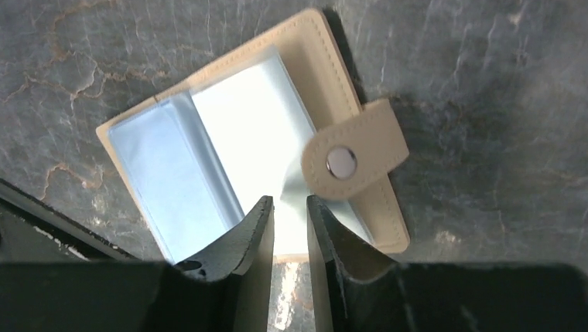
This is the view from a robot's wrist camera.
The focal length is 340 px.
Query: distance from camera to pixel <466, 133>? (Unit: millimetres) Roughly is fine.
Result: The depth of pixel <466, 133> is 118 millimeters.
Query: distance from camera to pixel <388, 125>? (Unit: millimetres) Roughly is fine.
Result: The depth of pixel <388, 125> is 109 millimeters.
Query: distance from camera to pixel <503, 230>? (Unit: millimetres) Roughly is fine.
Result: The depth of pixel <503, 230> is 123 millimeters.
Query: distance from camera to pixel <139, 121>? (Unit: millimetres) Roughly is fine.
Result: The depth of pixel <139, 121> is 175 millimeters.
